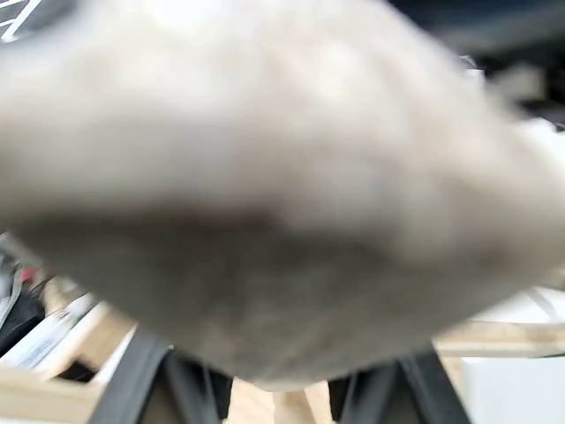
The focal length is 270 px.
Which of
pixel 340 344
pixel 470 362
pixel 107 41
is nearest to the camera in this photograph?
pixel 107 41

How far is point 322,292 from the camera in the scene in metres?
0.046

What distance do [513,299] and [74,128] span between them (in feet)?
0.228

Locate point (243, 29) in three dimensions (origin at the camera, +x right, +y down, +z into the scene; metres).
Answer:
(-0.005, -0.024, 0.034)

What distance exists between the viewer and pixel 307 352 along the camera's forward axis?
0.058 metres

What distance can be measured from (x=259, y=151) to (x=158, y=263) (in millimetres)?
23

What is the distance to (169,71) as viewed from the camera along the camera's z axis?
33mm

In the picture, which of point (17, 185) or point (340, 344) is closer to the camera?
point (17, 185)

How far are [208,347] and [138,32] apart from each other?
0.057 m

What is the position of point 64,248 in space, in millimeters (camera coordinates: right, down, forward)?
(-30, 4, 38)

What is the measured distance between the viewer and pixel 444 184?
38mm

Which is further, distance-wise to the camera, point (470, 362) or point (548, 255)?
point (470, 362)

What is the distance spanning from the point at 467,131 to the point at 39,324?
0.489m

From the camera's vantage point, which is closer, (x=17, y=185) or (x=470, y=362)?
(x=17, y=185)

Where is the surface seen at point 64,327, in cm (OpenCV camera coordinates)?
(-28.8, 14.4, 35.6)

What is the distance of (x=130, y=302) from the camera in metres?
0.045

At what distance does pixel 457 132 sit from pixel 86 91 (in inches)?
1.88

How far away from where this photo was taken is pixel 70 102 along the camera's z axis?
0.033m

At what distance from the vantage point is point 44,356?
1.099 ft

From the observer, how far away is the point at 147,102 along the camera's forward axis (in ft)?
0.106

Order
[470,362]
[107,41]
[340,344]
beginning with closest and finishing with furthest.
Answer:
[107,41]
[340,344]
[470,362]

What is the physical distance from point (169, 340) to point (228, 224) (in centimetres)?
3.4

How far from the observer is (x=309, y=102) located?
0.036 metres
